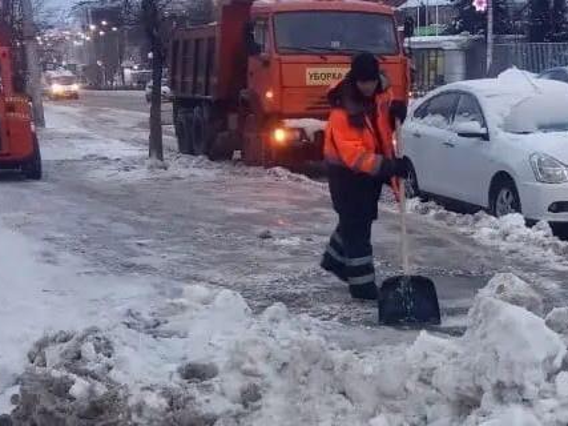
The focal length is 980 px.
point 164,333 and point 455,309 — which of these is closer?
point 164,333

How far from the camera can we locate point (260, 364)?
4618 millimetres

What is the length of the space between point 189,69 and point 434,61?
27.1 metres

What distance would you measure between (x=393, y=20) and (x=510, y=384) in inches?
476

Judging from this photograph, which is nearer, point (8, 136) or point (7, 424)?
point (7, 424)

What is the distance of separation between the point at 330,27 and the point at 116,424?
1125cm

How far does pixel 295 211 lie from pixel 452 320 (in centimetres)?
490

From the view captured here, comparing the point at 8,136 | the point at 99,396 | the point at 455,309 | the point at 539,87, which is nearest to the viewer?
the point at 99,396

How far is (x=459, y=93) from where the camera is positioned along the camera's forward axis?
10799mm

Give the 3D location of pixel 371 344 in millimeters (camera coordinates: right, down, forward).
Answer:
(519, 777, 5762)

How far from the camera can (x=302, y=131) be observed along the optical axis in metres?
14.7

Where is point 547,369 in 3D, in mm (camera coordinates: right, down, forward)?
(1076, 641, 3920)

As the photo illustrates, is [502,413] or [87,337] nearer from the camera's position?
[502,413]

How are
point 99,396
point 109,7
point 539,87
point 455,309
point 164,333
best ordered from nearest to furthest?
point 99,396
point 164,333
point 455,309
point 539,87
point 109,7

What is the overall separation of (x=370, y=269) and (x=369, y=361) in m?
2.10

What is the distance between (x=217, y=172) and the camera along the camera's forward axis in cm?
1530

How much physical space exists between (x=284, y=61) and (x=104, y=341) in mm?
9950

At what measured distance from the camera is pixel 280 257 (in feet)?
27.9

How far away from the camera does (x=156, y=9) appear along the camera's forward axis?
16.8 m

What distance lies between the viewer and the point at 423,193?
1133 cm

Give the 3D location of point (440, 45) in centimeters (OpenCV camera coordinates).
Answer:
(723, -771, 4463)

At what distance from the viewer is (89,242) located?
937 cm

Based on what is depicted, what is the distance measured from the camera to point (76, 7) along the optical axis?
23283 millimetres
